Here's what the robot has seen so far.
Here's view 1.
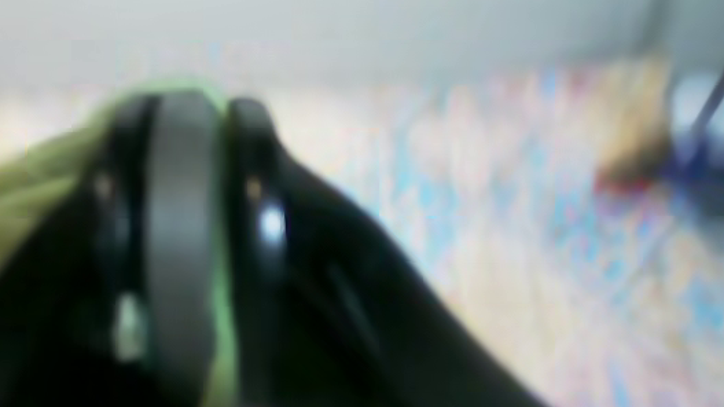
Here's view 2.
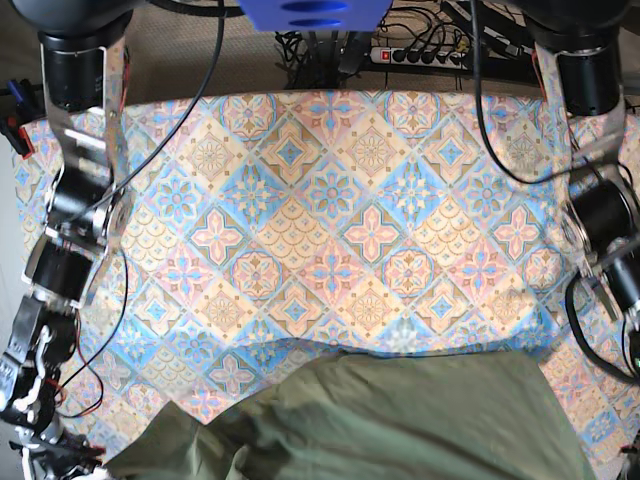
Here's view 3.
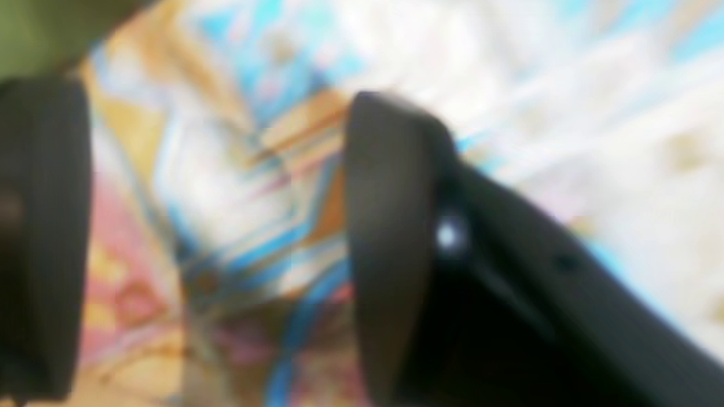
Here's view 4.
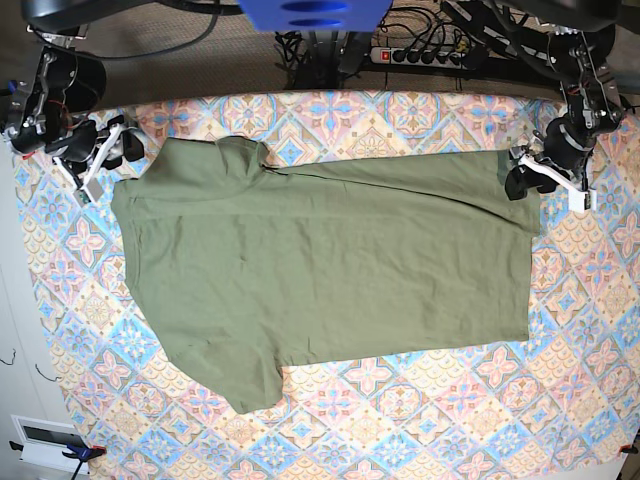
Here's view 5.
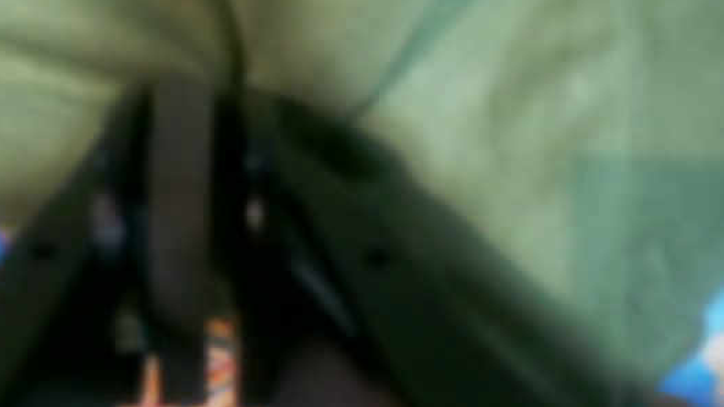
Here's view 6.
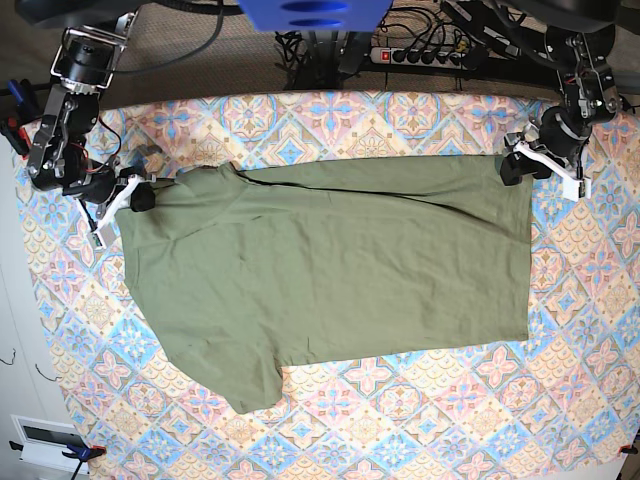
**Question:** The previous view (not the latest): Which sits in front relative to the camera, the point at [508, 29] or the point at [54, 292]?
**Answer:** The point at [54, 292]

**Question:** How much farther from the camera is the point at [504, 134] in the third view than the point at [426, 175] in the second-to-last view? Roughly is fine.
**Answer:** 3 cm

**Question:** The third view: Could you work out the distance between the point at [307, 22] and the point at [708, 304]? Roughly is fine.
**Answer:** About 9 cm

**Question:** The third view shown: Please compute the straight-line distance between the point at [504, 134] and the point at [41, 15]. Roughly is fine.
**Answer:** About 10 cm

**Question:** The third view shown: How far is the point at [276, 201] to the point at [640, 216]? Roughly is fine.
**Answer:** About 7 cm

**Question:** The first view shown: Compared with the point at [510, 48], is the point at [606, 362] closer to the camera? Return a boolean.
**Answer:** True

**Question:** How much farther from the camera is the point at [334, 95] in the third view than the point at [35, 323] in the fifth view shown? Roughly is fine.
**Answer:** 8 cm

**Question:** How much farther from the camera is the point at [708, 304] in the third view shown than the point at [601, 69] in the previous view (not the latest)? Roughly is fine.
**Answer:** 5 cm

